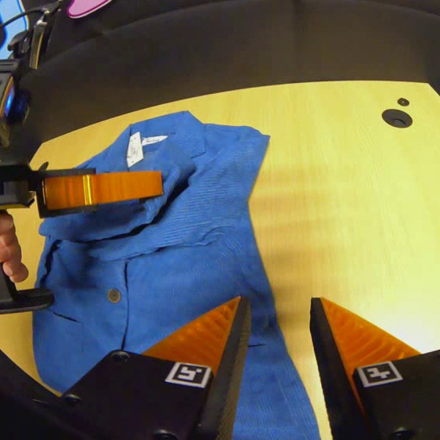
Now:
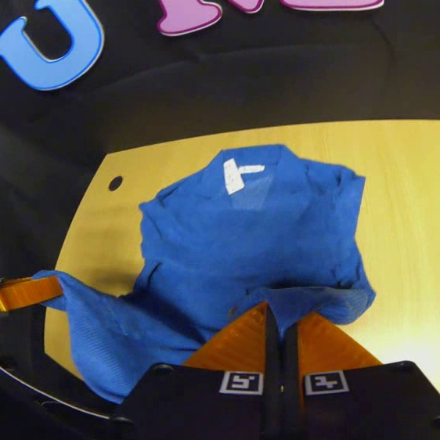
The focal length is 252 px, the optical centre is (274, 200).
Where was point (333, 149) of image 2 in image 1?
[243, 112]
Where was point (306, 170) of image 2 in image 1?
[205, 133]
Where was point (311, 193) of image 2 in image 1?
[207, 157]
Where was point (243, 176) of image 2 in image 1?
[145, 147]
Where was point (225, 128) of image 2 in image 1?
[140, 105]
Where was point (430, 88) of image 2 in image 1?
[354, 39]
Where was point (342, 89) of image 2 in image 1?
[248, 48]
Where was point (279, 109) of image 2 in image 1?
[187, 77]
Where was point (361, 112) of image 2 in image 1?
[277, 73]
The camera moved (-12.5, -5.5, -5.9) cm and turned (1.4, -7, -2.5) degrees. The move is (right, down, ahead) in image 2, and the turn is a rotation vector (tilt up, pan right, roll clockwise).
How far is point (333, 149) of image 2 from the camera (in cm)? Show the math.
Match in image 1: (243, 112)
Lens distortion: too large to triangulate
Estimated depth ~ 52.1 cm
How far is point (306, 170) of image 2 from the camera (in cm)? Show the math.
Match in image 1: (205, 133)
Lens distortion: too large to triangulate
Estimated depth ~ 48.8 cm
